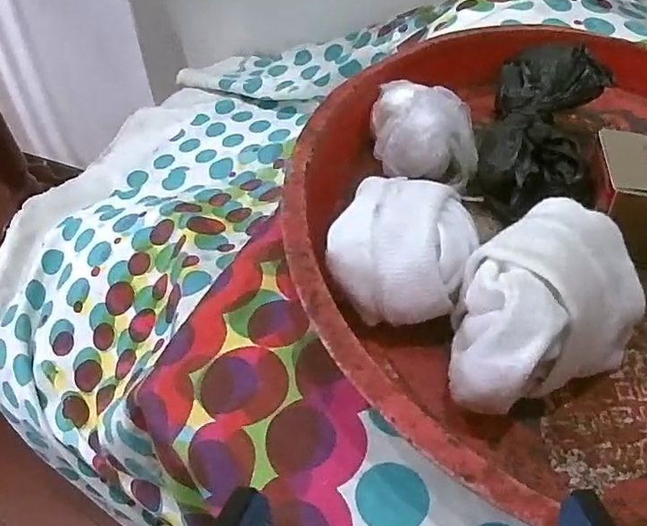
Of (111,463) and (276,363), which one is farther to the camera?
(111,463)

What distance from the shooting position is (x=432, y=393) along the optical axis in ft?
0.622

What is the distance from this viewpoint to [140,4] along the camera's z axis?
0.750 m

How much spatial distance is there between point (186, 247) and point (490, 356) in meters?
0.268

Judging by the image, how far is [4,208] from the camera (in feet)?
4.453

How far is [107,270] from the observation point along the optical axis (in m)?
0.403

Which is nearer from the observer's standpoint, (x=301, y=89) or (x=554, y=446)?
(x=554, y=446)

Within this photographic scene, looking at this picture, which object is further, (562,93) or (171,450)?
(562,93)

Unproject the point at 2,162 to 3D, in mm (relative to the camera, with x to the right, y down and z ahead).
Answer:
(-593, -203, 873)

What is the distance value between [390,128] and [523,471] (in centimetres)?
15.9

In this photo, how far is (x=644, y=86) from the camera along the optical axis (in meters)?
0.311

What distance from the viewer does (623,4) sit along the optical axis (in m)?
0.378

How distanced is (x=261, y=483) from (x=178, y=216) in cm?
27.7

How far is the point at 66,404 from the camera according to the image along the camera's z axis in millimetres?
360

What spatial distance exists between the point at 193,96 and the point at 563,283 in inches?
23.39

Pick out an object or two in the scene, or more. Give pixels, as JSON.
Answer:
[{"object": "round red tray", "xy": [334, 304]}]

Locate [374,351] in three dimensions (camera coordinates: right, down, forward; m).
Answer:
(0.019, 0.033, 0.202)

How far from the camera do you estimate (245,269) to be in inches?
9.46
